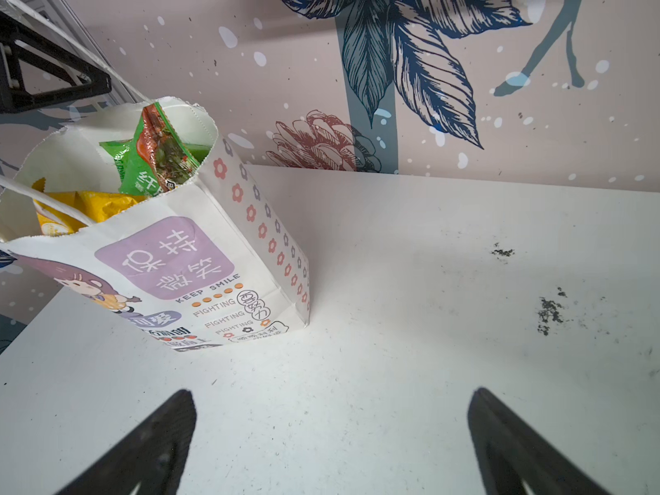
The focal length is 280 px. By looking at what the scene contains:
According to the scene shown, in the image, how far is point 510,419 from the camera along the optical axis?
7.8cm

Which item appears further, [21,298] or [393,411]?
[21,298]

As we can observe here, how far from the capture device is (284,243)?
33.6 centimetres

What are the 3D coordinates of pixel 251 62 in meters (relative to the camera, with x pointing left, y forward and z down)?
(0.141, 0.499, -0.311)

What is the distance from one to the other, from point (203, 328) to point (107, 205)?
176 mm

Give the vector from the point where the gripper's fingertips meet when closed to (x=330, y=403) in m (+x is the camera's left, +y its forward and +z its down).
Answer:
(0.001, 0.240, 0.125)

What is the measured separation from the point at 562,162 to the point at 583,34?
169 millimetres

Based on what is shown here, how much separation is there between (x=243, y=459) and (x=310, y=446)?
0.080 metres

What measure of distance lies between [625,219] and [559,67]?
216 mm

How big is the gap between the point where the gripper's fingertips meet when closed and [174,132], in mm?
254

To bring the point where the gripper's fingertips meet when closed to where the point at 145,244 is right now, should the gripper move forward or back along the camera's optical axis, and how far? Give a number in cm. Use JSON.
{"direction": "forward", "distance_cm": 13.7}

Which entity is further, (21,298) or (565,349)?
(21,298)

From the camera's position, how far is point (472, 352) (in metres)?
0.334

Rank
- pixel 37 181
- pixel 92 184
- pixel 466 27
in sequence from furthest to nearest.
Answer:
1. pixel 466 27
2. pixel 92 184
3. pixel 37 181

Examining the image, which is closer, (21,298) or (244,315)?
(244,315)

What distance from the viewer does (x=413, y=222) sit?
463mm

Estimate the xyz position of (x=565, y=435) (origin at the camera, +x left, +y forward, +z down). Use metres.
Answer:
(-0.232, 0.273, 0.172)

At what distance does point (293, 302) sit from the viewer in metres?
0.353

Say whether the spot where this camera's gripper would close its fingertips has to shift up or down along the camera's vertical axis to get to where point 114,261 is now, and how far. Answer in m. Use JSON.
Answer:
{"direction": "up", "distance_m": 0.038}

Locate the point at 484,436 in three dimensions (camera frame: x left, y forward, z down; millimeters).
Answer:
(-48, 87, 55)

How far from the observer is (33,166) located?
0.264 m

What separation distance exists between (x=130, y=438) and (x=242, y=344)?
0.353 metres

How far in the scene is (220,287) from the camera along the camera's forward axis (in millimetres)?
298

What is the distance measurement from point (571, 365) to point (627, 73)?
1.094 ft

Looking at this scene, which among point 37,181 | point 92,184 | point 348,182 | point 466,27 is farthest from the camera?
point 348,182

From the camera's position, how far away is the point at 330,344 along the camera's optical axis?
377 mm

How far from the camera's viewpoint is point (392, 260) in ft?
1.410
